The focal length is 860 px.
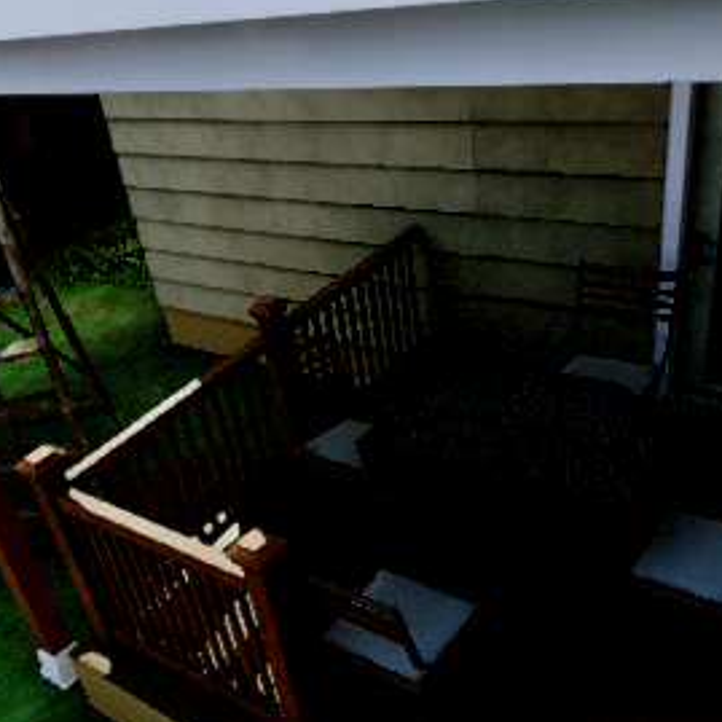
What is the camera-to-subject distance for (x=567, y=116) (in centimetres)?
447

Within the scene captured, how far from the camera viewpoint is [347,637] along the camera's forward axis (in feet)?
9.73

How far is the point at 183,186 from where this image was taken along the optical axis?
6272mm

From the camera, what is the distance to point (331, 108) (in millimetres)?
5237

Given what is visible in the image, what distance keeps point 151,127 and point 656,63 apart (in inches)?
220

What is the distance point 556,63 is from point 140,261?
27.8ft

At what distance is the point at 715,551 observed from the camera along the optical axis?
312 centimetres

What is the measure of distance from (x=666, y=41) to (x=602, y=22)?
78 mm

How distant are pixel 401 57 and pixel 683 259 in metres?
3.63

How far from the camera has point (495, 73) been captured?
1180mm

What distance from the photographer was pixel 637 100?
4.26 m

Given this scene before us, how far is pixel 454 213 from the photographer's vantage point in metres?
5.10

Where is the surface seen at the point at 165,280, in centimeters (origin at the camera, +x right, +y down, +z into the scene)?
(-161, -62, 694)

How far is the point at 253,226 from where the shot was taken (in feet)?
19.9

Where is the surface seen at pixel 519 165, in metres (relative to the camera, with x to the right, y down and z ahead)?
(0.80, -0.99, 4.73)

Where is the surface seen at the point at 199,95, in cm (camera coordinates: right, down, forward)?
(-109, -170, 578)

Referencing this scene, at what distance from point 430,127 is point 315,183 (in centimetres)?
94
